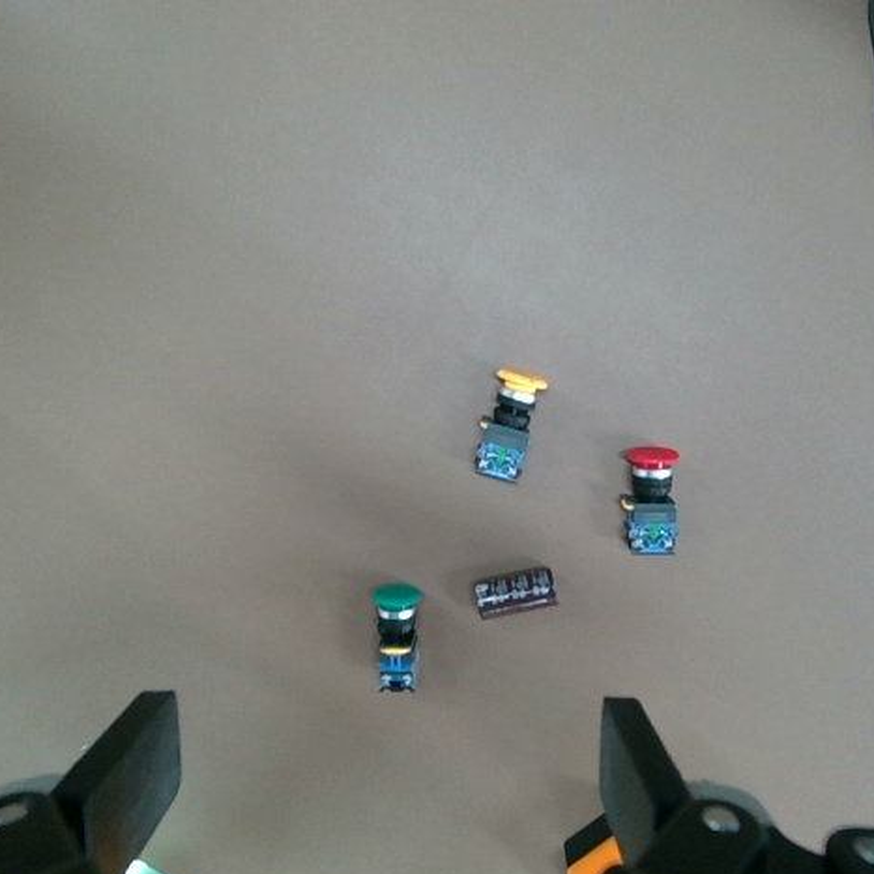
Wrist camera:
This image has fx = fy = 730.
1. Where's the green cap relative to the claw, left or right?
left
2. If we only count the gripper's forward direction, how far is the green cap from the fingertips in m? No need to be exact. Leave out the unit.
0.39
